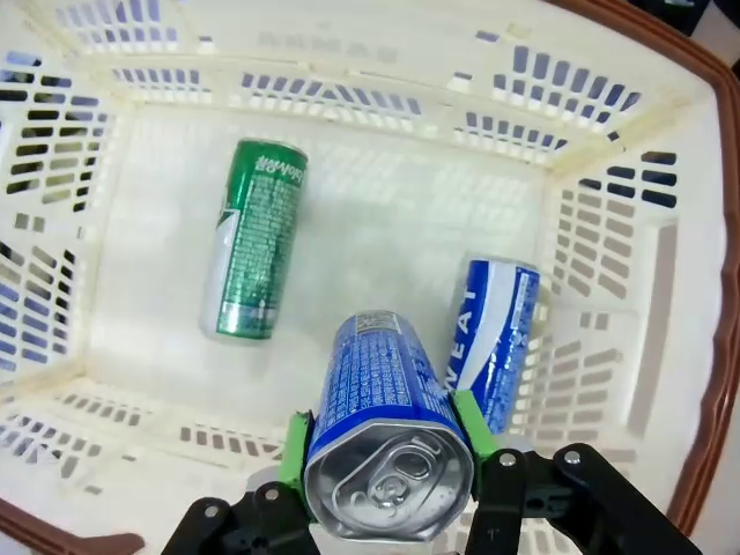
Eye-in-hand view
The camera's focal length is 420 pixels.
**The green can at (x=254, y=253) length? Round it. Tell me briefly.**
close to 5 in

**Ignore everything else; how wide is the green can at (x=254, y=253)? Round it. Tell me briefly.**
2 in wide.

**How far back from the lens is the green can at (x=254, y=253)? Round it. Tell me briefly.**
The depth is 10 in.

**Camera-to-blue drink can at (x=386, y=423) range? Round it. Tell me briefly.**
Close to 4 in.

